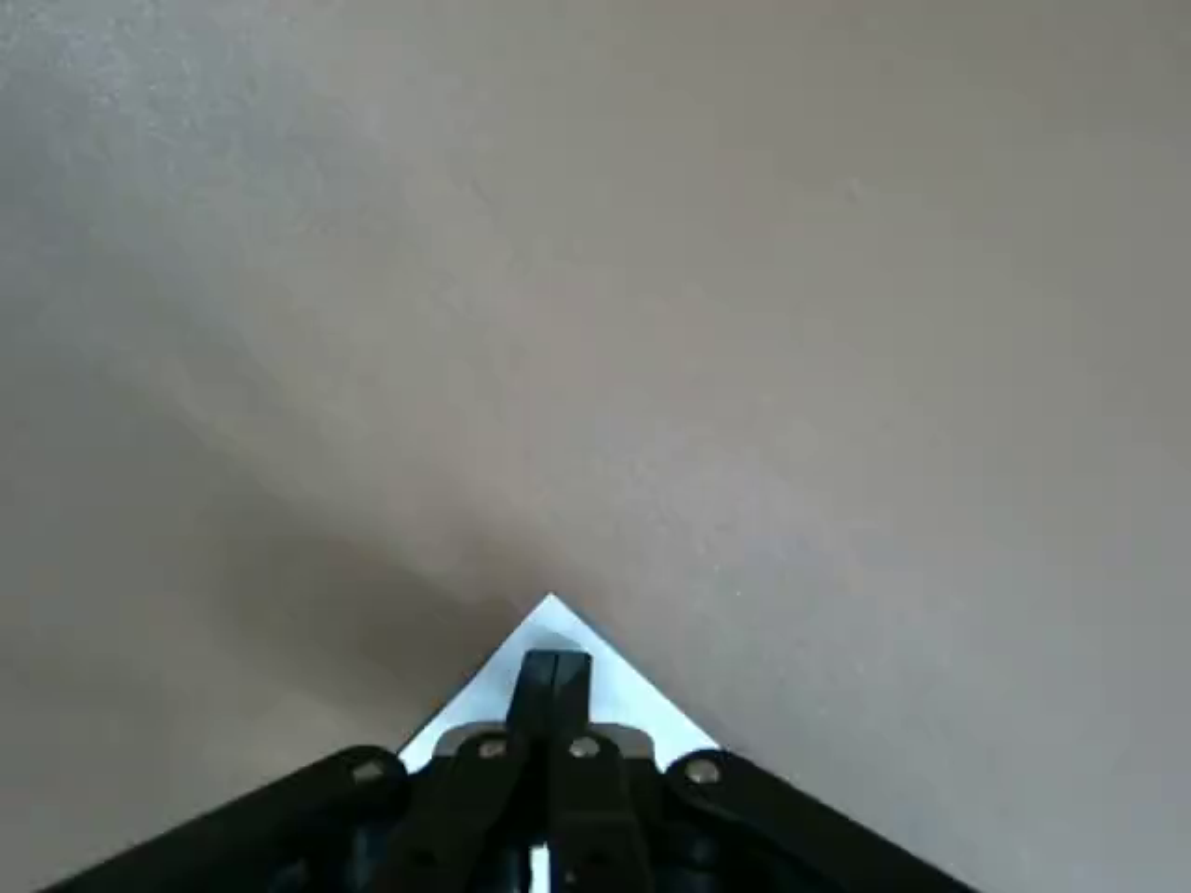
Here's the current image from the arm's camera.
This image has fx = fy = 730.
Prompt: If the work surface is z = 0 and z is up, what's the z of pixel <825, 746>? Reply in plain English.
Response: It's 0 millimetres up.

